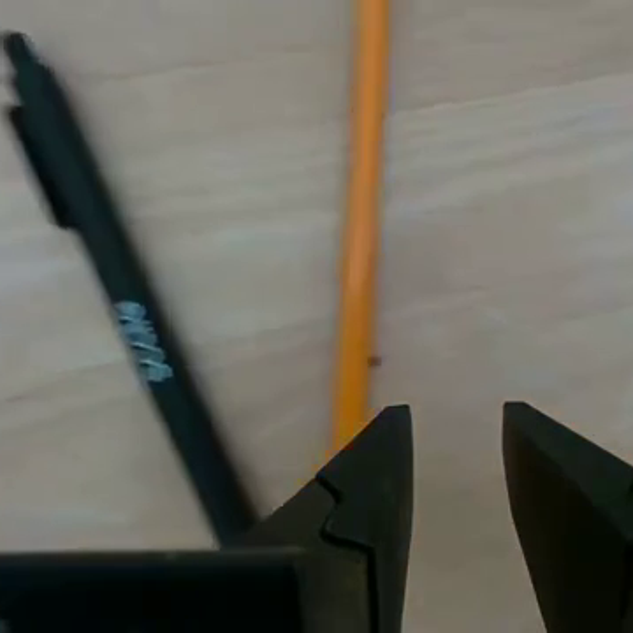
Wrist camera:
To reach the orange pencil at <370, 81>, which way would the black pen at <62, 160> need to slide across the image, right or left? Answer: right
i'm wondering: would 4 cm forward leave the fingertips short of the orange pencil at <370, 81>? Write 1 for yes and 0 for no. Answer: 1
